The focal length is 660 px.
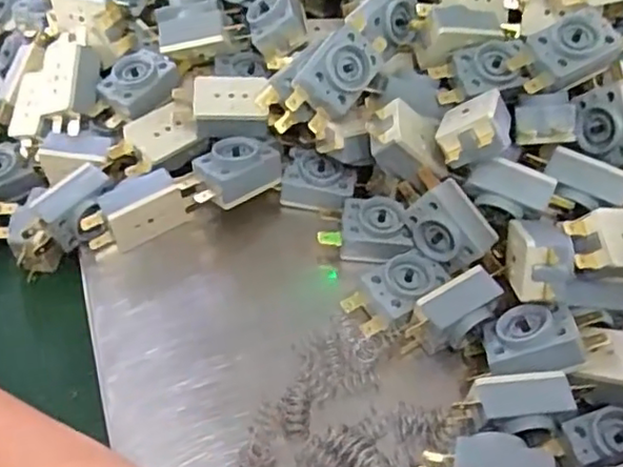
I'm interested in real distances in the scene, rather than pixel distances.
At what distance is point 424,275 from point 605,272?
0.253 ft

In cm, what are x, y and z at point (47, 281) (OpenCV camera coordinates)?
(-13.7, 2.5, 34.4)

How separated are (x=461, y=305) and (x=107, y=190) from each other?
173 millimetres

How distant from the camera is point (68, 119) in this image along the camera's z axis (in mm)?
347

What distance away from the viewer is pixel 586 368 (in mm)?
266

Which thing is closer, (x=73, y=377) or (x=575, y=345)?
(x=575, y=345)

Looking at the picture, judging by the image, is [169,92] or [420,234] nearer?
[420,234]

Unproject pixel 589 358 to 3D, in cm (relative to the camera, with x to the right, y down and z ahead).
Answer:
(11.3, 5.1, 27.0)

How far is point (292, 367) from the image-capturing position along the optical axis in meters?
0.285

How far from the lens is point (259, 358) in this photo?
290mm

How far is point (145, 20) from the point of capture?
1.313ft

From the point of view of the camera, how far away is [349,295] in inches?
11.90

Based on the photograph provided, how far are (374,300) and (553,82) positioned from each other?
0.427ft

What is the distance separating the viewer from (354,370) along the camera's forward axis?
0.936 ft

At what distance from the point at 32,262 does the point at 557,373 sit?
0.256 metres

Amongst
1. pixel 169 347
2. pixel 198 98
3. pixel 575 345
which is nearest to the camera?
pixel 575 345

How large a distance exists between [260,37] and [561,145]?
0.158m

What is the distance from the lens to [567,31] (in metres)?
0.305

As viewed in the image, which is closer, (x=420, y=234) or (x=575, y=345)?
(x=575, y=345)

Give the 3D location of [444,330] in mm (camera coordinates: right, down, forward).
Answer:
(57, 41, 282)

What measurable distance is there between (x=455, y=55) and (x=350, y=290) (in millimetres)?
125

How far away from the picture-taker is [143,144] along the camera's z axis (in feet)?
1.081

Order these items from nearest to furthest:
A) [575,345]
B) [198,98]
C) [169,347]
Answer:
1. [575,345]
2. [169,347]
3. [198,98]
